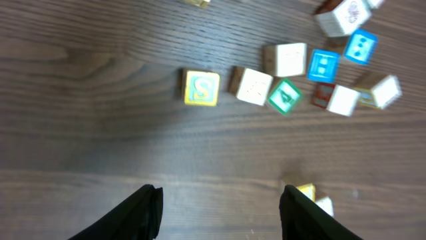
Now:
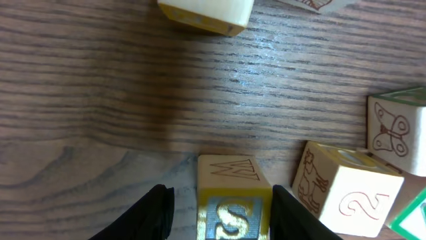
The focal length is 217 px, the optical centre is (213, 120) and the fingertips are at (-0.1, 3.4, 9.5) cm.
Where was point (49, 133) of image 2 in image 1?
[103, 49]
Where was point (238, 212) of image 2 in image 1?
[204, 86]
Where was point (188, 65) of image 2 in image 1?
[180, 20]
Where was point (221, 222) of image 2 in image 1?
[196, 90]
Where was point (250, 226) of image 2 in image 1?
[209, 93]
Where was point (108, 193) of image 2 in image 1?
[131, 87]
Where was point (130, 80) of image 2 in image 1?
[150, 23]
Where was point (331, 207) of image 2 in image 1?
[242, 87]
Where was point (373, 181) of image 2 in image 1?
[259, 76]
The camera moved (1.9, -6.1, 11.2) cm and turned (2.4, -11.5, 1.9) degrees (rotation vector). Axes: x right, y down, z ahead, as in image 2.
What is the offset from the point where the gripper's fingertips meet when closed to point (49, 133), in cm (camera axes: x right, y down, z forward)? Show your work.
In image 1: (103, 49)
Lens distortion: small
With the camera's turn undone = (103, 49) rotated by (-2.4, 11.5, -1.9) degrees = (152, 67)
Disparity in x = 152 - 49 = 103 px
Pixels from centre = 152 - 213 = -61 px
Depth = (focal length * move right - pixels from centre * move ahead) / disparity = (217 * 1.9 - (-61) * 11.2) / 103 = (412.3 - (-683.2)) / 103 = 1095.5 / 103 = 10.6 cm
Right of the camera = (x - centre x) * depth / focal length = (49 - 213) * 10.6 / 217 = -8.0 cm
Down from the camera = (y - centre y) * depth / focal length = (133 - 120) * 10.6 / 217 = 0.6 cm
Offset = (right, down, depth) - fingertips = (-8.0, 0.6, 10.6) - (-0.1, 3.4, 9.5) = (-7.9, -2.8, 1.1) cm
Would closing now pinch that exact spot? no
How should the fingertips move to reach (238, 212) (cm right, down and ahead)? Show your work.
In image 1: (204, 86)
Lens distortion: small
With the camera's turn undone = (204, 86) rotated by (-2.4, 11.5, -1.9) degrees = (247, 95)
Disparity in y = 95 - 212 = -117 px
Pixels from centre = 95 - 120 = -25 px
Depth = (focal length * move down - pixels from centre * move ahead) / disparity = (217 * (-6.1) - (-25) * 11.2) / (-117) = (-1323.7 - (-280)) / (-117) = -1043.7 / (-117) = 8.9 cm
Right of the camera = (x - centre x) * depth / focal length = (238 - 213) * 8.9 / 217 = 1.0 cm
Down from the camera = (y - centre y) * depth / focal length = (212 - 120) * 8.9 / 217 = 3.8 cm
Offset = (right, down, depth) - fingertips = (1.0, 3.8, 8.9) - (-0.1, 3.4, 9.5) = (1.1, 0.4, -0.6) cm
Would closing now pinch that exact spot? yes
